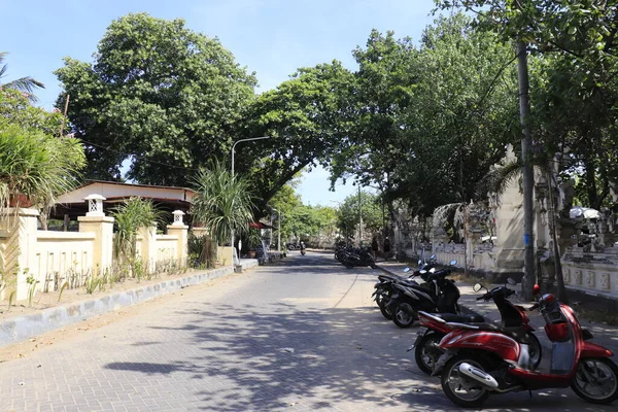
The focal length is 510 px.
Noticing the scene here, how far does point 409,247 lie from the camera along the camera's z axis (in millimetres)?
33250

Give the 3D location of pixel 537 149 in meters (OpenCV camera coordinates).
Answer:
(5.18, -1.27, 11.59)

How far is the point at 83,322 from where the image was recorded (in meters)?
9.44

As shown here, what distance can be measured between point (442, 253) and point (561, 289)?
43.3ft

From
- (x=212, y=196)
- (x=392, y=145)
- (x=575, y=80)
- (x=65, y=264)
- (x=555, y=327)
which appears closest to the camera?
(x=555, y=327)

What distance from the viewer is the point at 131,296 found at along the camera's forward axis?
11984 mm

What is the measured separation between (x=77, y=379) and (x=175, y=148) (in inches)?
951

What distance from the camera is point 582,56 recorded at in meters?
7.09

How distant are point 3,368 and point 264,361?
3.21 meters

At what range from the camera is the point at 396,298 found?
9492 mm

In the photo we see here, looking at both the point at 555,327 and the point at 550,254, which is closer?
the point at 555,327

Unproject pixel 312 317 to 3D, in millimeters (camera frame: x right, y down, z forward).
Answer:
(75, 2326, 10625)

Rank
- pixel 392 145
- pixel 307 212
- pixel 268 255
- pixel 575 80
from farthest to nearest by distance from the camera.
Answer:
pixel 307 212
pixel 268 255
pixel 392 145
pixel 575 80

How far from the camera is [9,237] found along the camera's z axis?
29.0ft

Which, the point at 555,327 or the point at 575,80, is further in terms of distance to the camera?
the point at 575,80

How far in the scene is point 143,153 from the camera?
29.3 metres

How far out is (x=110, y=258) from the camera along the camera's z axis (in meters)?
13.1

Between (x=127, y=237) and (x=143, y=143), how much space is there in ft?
49.0

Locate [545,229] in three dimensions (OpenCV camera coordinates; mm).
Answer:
(6224, 610, 13438)

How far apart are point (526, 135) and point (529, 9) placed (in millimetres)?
3680

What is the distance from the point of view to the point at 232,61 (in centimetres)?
3334

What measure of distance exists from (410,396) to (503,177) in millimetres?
11216

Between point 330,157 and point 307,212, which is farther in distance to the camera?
point 307,212
